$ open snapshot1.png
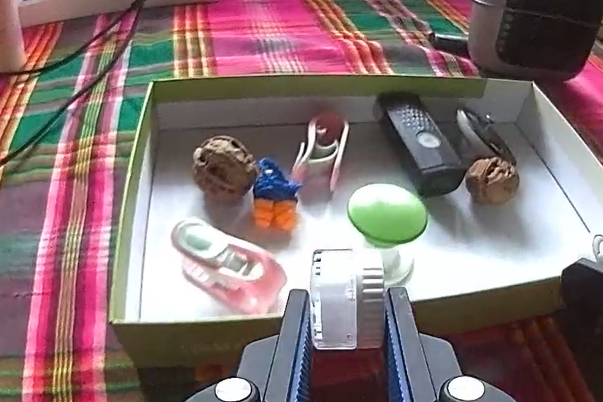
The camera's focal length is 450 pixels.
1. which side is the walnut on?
right
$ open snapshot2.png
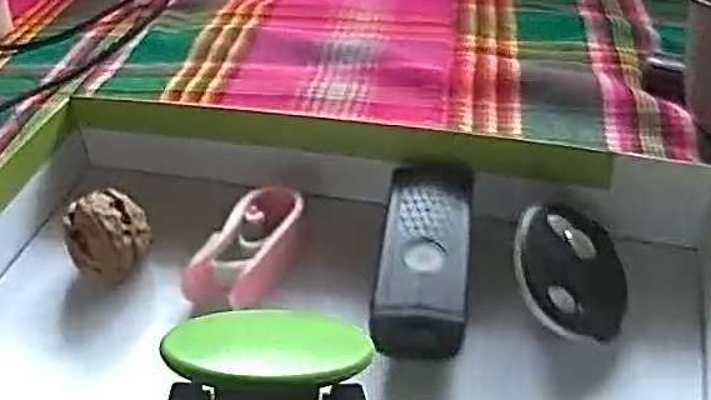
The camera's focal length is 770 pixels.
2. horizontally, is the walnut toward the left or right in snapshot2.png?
left
